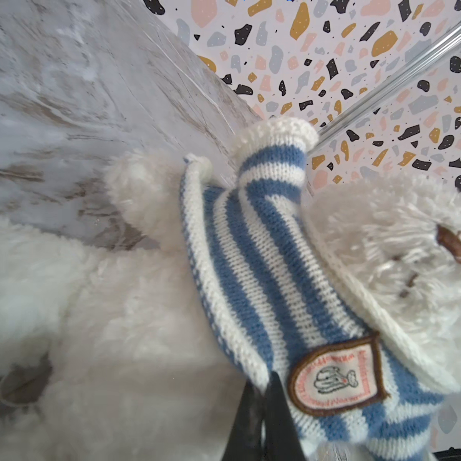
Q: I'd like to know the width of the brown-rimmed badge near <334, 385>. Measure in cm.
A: 2.2 cm
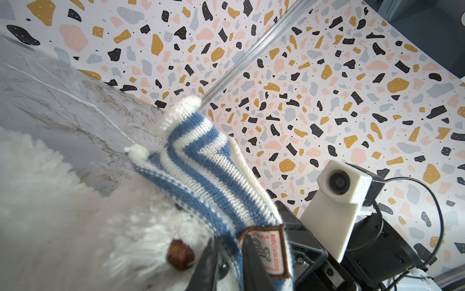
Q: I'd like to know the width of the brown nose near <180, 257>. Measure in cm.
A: 1.5 cm
